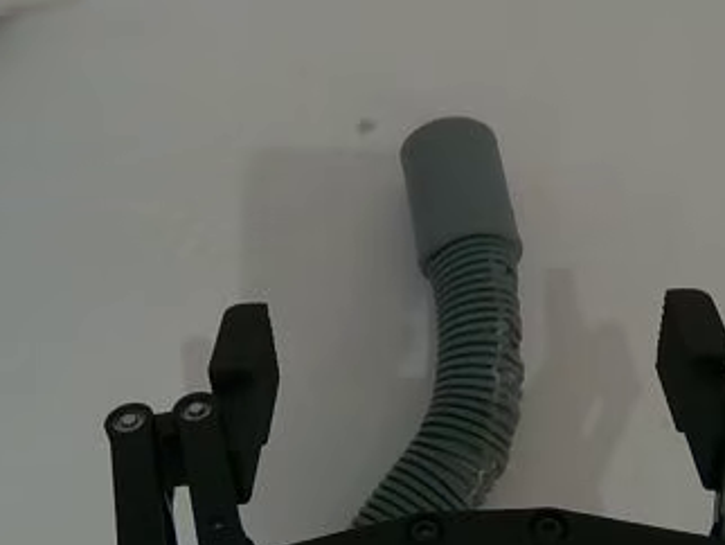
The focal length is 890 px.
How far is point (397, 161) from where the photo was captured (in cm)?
26.2

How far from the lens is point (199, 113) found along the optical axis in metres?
0.27

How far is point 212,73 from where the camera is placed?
28.0cm

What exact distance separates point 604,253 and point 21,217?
0.17 metres

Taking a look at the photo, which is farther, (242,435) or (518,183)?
(518,183)

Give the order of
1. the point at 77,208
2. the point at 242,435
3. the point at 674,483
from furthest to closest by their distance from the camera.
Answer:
the point at 77,208, the point at 674,483, the point at 242,435

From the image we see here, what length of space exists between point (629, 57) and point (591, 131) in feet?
0.10

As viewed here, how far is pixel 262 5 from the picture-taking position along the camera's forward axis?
0.952ft

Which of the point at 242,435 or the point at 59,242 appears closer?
the point at 242,435

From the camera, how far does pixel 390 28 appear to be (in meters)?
0.28

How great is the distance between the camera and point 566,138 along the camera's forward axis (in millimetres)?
261

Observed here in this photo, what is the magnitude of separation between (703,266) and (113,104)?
0.18 m

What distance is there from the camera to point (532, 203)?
25.3 centimetres

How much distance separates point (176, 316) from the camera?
24.7 cm

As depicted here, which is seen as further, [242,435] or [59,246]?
[59,246]

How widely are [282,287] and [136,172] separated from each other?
59mm

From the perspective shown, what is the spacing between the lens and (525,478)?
0.22 meters

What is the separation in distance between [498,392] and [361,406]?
4.9cm

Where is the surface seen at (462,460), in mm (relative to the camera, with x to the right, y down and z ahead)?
(21, 39, 187)

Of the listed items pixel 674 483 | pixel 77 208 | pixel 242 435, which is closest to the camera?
pixel 242 435

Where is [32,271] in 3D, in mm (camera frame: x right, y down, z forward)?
(-91, -1, 253)

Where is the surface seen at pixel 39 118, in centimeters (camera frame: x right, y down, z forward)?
(-9.7, -4.7, 27.3)

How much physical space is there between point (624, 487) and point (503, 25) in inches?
5.87
